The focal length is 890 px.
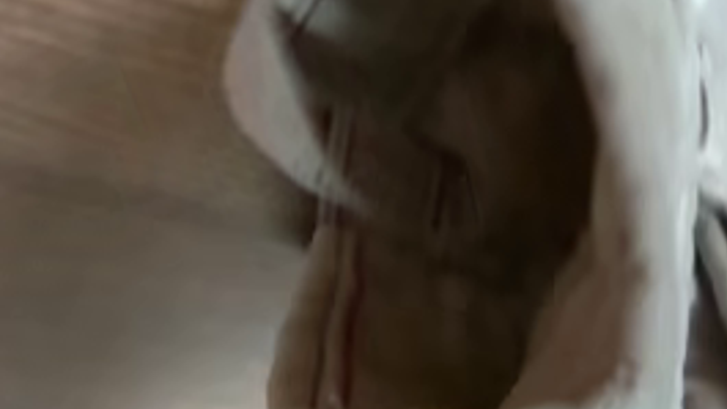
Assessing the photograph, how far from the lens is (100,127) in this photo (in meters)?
0.285

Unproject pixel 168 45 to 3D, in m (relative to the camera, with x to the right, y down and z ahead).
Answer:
(-0.059, -0.049, 0.282)

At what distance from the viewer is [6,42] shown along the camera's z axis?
0.905 ft

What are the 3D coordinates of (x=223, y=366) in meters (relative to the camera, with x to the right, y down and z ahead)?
(-0.045, 0.054, 0.306)

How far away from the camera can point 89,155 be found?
28.6cm

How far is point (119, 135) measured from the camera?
0.938ft

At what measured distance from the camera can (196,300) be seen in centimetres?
30.0

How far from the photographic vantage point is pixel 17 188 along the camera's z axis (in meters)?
0.285

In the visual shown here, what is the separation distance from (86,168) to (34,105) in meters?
0.024

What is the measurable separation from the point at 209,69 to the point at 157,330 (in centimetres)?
8.6

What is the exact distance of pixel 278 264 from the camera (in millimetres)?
301

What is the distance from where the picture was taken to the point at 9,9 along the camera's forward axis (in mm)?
274

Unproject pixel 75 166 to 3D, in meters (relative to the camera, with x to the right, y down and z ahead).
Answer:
(-0.087, -0.012, 0.286)

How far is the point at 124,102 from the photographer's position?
28.4 centimetres
